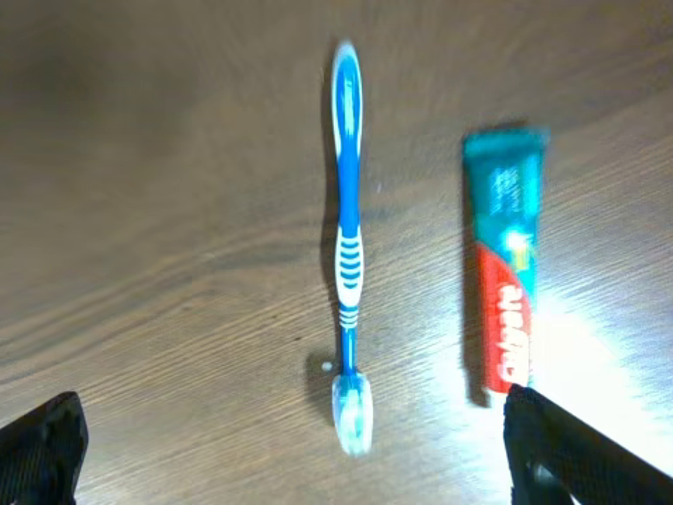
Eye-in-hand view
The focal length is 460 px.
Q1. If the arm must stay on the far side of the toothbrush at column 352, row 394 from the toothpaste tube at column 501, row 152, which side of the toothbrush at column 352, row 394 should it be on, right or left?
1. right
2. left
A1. 2

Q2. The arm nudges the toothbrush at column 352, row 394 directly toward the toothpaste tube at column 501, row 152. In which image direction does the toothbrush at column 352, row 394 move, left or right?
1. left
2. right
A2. 2

